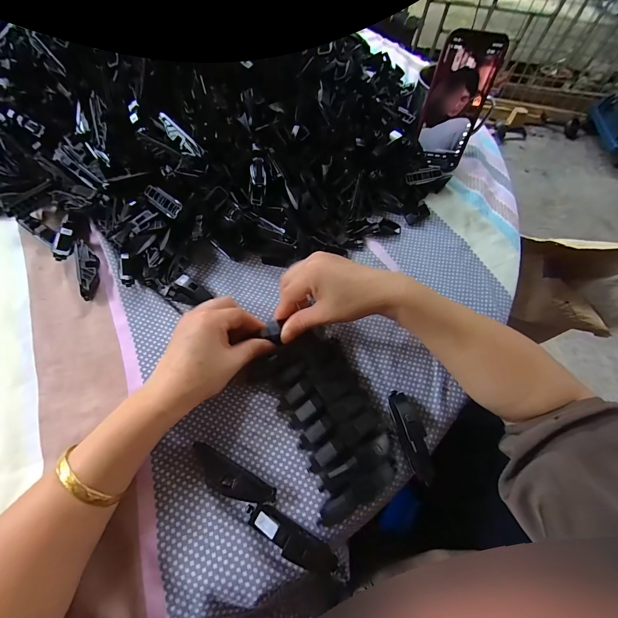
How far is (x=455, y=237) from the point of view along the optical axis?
1.336 ft

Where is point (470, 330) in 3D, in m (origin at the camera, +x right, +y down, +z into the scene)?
(0.144, 0.019, 0.270)

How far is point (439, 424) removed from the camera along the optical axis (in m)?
0.289

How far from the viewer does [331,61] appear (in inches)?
15.37

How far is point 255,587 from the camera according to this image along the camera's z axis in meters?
0.223

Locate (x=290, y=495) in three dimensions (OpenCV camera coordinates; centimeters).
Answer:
(-1.6, 15.9, 25.7)

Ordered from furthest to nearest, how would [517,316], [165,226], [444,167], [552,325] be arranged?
[517,316]
[552,325]
[444,167]
[165,226]

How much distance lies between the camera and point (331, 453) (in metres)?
0.259

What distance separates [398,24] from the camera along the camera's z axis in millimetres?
1938

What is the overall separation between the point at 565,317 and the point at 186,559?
36.58 inches

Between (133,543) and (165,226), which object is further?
(165,226)

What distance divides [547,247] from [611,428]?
0.679 meters

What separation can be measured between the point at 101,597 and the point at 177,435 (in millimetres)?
113

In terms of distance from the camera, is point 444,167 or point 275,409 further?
point 444,167

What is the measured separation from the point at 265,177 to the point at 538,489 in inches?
16.02

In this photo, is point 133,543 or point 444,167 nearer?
point 133,543

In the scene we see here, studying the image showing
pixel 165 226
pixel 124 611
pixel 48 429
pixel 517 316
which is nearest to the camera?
pixel 124 611

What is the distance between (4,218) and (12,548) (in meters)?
0.383

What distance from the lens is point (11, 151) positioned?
0.390 m

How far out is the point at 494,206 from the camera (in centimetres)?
44.3

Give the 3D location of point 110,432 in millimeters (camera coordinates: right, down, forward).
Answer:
(-144, 89, 218)

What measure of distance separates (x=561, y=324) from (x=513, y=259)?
0.560 m

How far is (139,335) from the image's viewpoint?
317mm
